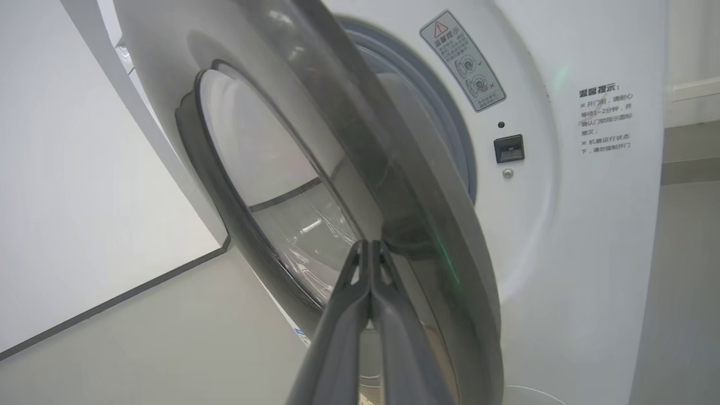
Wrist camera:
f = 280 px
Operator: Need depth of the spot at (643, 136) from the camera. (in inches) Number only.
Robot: 6.2
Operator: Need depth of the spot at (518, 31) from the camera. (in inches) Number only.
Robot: 6.5
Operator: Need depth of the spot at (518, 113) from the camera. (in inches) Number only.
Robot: 7.7
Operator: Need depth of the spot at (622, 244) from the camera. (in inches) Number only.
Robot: 7.6
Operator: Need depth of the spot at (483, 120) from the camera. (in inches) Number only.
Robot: 8.3
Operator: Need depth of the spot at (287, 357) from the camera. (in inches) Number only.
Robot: 26.5
